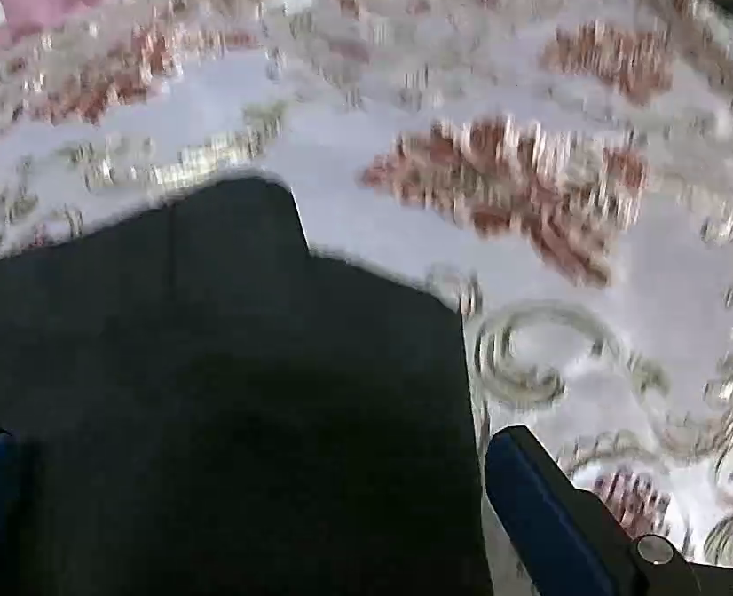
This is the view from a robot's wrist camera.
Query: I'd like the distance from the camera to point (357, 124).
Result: 30.8 centimetres
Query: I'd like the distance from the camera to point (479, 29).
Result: 52.3 centimetres
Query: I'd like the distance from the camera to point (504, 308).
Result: 21.2 centimetres
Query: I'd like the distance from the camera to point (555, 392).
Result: 18.7 centimetres
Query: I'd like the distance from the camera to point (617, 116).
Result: 38.4 centimetres
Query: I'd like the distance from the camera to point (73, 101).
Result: 34.4 centimetres
